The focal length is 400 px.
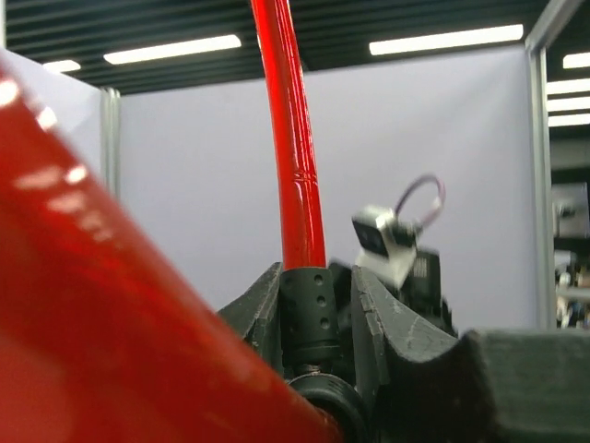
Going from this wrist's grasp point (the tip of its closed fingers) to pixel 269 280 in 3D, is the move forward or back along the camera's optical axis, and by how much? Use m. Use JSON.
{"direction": "back", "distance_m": 0.027}

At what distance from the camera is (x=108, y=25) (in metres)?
2.881

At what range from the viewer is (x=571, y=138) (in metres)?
4.003

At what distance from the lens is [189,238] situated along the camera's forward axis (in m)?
1.008

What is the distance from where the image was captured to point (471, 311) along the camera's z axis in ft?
2.642

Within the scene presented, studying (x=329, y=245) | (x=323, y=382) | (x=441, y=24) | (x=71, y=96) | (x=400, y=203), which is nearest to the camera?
(x=323, y=382)

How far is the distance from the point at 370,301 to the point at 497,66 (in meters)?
0.870

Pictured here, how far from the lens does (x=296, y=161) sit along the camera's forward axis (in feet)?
0.409

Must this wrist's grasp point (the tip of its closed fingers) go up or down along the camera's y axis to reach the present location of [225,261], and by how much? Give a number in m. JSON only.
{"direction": "down", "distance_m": 0.078}

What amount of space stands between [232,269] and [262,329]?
2.936ft

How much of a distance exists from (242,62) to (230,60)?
0.102m

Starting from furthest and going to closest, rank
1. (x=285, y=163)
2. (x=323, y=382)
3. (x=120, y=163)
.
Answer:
(x=120, y=163) → (x=285, y=163) → (x=323, y=382)

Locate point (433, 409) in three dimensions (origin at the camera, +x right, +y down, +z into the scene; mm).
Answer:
(18, 24, 50)

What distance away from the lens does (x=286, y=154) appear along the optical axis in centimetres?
12.6

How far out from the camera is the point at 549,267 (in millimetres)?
751

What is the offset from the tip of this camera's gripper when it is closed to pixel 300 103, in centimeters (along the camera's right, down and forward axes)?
(-0.7, -5.7, -1.9)

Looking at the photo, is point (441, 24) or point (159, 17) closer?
point (441, 24)

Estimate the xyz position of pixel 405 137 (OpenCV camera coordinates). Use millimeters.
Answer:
(241, -181, 851)

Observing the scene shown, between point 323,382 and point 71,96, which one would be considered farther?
point 71,96

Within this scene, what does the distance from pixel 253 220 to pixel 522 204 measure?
1.932 ft

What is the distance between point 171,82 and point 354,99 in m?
2.829

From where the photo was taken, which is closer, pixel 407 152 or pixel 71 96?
pixel 407 152

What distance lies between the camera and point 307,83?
0.922 meters

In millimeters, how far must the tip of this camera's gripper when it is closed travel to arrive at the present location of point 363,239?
243

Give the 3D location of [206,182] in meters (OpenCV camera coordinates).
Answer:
(-0.216, -0.096, 0.997)

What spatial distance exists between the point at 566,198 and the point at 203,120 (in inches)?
34.50

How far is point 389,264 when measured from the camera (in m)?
0.375
